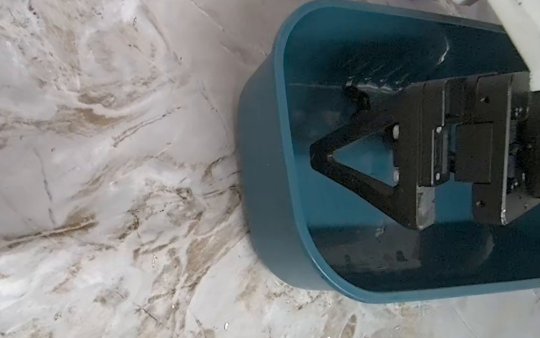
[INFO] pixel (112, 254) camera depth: 23.8 cm
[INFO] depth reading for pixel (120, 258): 24.1 cm
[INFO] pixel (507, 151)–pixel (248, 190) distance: 12.5 cm
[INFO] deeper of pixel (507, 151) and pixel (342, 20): pixel (342, 20)
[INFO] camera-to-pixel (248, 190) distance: 28.5 cm
